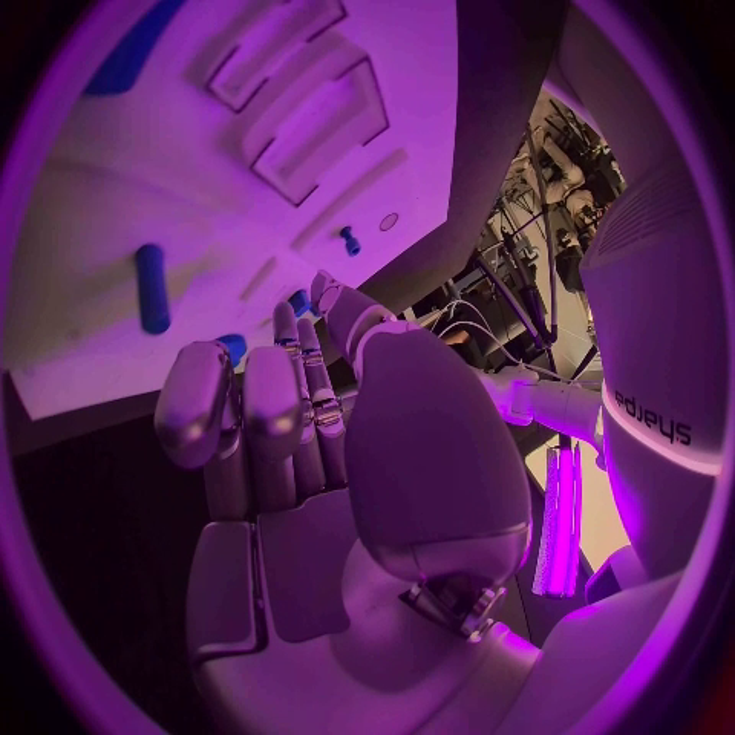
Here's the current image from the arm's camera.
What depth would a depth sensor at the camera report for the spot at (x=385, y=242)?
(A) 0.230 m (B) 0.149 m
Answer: (A)
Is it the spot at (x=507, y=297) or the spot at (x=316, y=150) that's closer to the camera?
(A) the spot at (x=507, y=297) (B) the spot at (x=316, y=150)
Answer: (B)
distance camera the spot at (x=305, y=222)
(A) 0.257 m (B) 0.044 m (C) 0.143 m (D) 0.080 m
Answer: (C)
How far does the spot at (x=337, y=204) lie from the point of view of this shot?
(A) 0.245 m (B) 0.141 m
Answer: (B)
